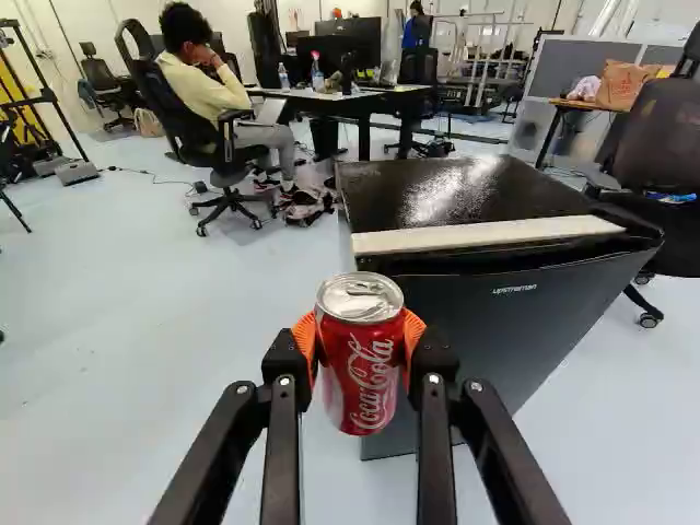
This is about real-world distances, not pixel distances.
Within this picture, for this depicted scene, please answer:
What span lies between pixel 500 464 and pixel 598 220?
0.51 metres

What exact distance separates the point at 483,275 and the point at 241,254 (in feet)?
5.59

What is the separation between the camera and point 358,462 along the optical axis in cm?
85.0

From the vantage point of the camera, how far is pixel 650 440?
34.56 inches

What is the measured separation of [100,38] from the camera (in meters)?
4.30

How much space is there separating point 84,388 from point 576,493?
182.7 cm

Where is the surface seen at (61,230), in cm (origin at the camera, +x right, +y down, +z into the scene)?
(-239.9, -36.2, 201.8)

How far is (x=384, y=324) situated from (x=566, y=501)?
1084mm

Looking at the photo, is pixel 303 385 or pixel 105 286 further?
pixel 105 286

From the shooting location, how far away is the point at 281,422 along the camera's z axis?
106 millimetres

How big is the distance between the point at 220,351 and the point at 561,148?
3875 millimetres

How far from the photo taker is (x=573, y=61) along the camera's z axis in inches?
98.10

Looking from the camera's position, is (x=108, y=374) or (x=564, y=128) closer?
(x=108, y=374)

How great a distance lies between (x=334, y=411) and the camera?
186 mm

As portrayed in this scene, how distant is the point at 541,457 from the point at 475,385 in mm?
1069

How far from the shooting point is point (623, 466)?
0.82 meters

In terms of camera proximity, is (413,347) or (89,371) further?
(89,371)

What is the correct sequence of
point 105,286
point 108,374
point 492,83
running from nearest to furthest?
point 108,374
point 105,286
point 492,83

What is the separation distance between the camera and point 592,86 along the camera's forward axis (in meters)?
2.22

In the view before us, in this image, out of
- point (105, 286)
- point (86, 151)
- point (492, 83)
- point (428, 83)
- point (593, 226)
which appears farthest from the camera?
point (492, 83)

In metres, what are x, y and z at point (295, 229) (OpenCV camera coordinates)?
(-0.500, -0.355, 2.019)

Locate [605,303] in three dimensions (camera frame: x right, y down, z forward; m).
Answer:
(0.437, 0.051, 0.459)

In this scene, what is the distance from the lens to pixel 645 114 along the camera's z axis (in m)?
1.09
